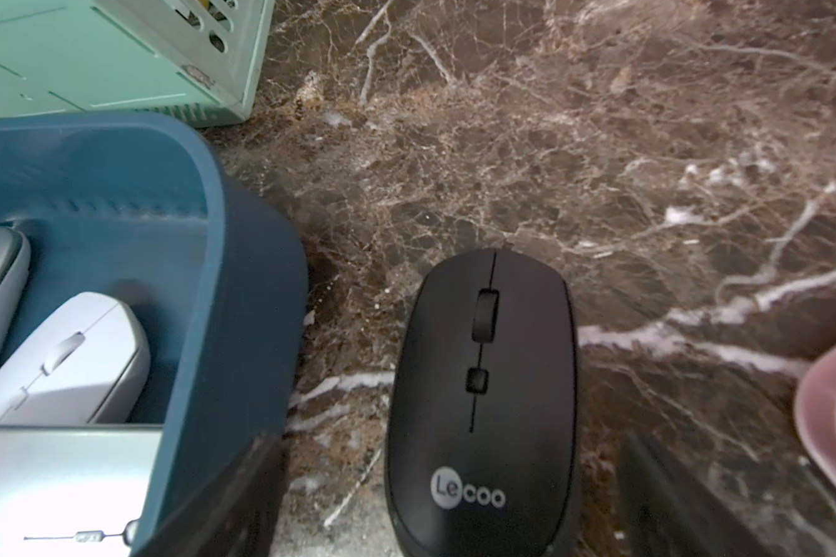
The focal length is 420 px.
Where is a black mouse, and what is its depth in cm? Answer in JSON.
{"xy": [484, 398], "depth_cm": 12.1}
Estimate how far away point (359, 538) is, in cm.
14.7
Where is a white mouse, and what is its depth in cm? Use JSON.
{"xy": [71, 380], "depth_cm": 16.7}
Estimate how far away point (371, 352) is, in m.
0.165
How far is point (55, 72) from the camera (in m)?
0.189
